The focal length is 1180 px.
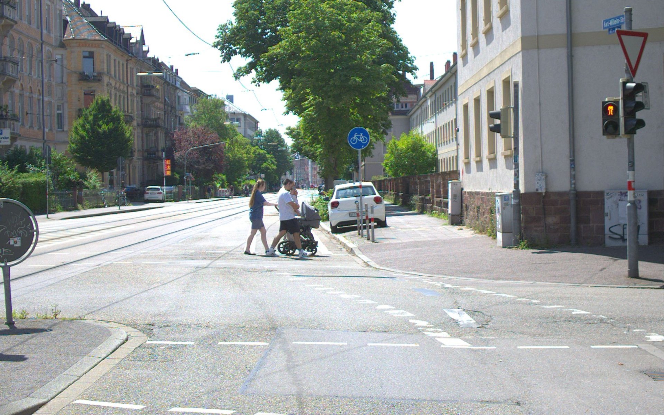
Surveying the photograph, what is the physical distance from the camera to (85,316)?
42.9 feet

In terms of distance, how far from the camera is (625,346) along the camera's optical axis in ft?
37.0

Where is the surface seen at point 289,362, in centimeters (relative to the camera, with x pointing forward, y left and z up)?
(1012, 34, -135)

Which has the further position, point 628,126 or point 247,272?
point 247,272

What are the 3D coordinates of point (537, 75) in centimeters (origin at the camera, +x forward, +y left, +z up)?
(2314, -406, 247)

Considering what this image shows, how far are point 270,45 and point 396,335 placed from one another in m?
49.6

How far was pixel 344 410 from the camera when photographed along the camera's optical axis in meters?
8.11

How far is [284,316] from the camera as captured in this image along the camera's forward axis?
13.3 meters

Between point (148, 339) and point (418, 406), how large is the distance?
4.03m

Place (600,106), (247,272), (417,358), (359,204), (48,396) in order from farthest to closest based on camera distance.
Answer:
1. (359,204)
2. (600,106)
3. (247,272)
4. (417,358)
5. (48,396)

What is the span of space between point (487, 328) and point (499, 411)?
447cm

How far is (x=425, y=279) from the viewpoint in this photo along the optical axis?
762 inches

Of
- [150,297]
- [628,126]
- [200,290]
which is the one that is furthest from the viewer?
[628,126]

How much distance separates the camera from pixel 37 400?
8.29 meters

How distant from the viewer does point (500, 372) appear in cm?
974

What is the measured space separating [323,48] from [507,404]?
142 feet

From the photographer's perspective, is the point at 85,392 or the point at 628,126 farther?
the point at 628,126

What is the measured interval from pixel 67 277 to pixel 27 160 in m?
52.7

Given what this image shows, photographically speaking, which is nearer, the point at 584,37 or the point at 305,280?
the point at 305,280

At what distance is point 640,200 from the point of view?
2217cm

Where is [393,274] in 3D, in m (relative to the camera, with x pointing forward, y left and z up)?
(20.47, -1.10, -1.21)

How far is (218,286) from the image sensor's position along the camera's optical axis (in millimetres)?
17298

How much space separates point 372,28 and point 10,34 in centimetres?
3594
